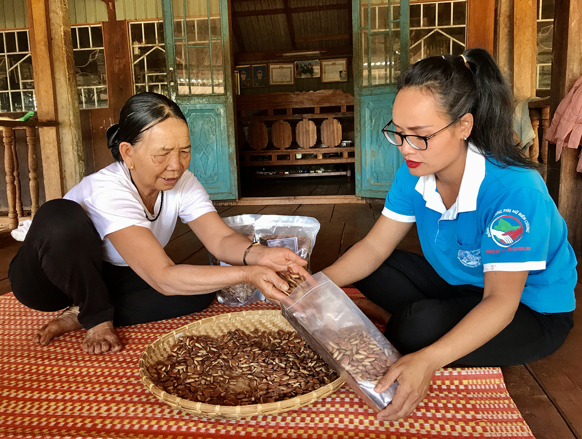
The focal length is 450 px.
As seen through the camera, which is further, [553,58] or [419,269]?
[553,58]

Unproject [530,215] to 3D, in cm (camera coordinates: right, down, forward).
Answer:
(54, -1, 100)

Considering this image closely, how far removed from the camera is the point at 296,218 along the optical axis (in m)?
1.90

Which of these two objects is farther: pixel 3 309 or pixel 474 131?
pixel 3 309

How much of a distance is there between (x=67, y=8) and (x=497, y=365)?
4.01 m

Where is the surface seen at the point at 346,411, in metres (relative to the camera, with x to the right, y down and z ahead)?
(0.13, 0.45, 1.05)

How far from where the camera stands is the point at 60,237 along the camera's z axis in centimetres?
140

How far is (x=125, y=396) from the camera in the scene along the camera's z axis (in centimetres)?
115

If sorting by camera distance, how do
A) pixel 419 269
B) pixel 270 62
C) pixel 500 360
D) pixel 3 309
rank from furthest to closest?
pixel 270 62 → pixel 3 309 → pixel 419 269 → pixel 500 360

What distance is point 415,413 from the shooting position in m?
1.03

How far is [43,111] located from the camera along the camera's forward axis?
11.8 feet

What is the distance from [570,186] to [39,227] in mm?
2614

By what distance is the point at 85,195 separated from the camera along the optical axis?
59.1 inches

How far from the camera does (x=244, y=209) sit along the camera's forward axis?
454 cm

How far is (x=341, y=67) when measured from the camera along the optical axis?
9.02 meters

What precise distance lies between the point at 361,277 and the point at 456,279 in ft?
0.94

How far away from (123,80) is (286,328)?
606cm

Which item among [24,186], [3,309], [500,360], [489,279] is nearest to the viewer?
[489,279]

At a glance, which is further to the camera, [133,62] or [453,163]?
[133,62]

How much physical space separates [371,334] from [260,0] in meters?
8.24

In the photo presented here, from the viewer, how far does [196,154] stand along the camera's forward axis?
475 centimetres

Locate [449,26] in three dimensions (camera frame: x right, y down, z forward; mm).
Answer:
(2180, -2653, 6105)

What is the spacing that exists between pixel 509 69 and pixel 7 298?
13.9 ft
